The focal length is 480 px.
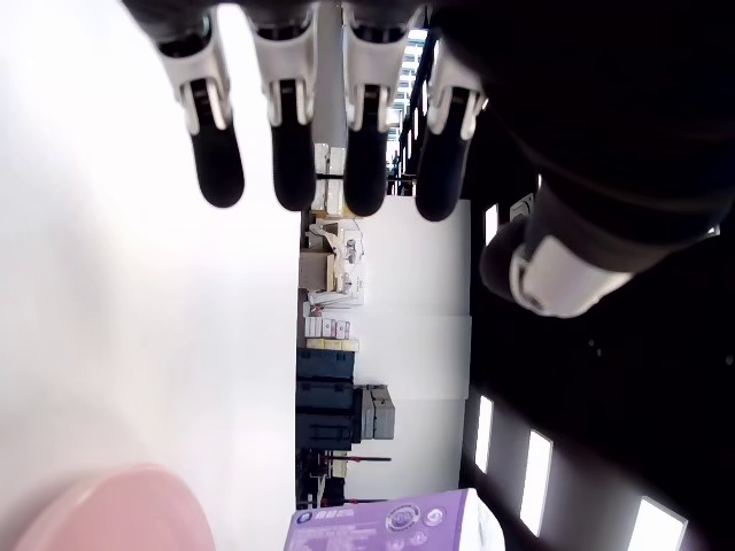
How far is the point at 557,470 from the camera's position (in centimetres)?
272.2

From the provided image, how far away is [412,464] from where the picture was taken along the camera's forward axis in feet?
13.376

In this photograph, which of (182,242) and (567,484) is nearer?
(182,242)

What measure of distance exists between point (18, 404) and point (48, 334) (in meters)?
0.023

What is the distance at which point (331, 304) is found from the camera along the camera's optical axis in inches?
161.04

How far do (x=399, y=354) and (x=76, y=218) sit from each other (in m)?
4.053

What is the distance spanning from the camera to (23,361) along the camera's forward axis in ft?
0.312

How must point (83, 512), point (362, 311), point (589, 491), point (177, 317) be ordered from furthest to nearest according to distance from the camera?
point (362, 311)
point (589, 491)
point (177, 317)
point (83, 512)

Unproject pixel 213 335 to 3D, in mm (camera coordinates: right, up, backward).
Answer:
(-88, -29, -265)

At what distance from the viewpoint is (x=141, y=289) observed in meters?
0.170

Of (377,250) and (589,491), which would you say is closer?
(589,491)

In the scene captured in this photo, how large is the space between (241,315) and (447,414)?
159.15 inches

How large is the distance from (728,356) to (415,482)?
10.311ft

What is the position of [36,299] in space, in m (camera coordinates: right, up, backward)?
(-0.087, -0.004, -0.102)

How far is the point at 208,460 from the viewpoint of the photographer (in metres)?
0.251

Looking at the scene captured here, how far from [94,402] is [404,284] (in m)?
4.024

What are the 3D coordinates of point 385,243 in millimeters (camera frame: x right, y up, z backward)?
(167, 350, -4123)

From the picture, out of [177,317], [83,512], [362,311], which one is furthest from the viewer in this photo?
[362,311]

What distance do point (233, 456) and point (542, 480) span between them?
3.105 meters

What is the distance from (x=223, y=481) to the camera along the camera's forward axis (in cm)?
28.0

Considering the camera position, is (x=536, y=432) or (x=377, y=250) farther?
(x=377, y=250)

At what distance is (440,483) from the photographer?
4.104 m

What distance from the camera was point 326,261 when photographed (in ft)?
11.463
